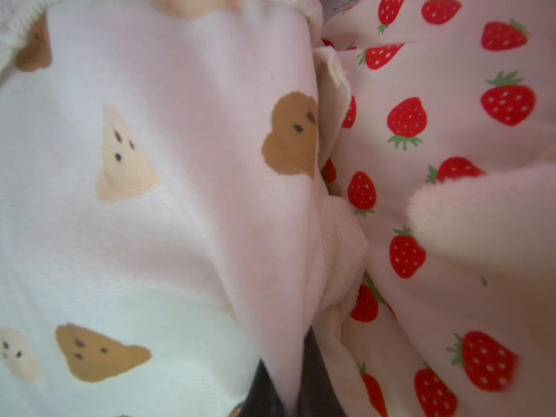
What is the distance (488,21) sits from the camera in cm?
9.0

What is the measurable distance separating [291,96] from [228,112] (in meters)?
0.022

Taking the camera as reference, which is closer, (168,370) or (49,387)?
(168,370)

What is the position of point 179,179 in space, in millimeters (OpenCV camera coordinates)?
(-29, -8, 70)

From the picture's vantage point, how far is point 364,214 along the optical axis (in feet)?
0.364

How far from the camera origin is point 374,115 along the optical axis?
0.106 metres

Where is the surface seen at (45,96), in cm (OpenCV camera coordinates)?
(-8.9, -4.0, 9.4)

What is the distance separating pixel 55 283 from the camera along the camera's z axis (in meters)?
0.087

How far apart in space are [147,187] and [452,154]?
11.0 cm

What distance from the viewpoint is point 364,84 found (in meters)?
0.111

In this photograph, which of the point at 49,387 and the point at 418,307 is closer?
the point at 418,307

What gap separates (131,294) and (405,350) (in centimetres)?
10.9

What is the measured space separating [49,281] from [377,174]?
135 mm

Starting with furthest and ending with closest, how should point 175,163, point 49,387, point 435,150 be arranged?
point 49,387, point 435,150, point 175,163

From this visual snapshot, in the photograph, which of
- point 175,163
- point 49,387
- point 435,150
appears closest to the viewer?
point 175,163

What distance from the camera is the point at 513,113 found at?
8.1cm

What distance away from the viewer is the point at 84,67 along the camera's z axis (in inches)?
3.19

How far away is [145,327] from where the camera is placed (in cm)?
8.4

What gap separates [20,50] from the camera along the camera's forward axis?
97 mm

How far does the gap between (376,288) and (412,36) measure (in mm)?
112

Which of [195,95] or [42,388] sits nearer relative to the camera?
[195,95]

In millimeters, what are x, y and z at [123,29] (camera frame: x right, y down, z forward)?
(-49, -53, 76)
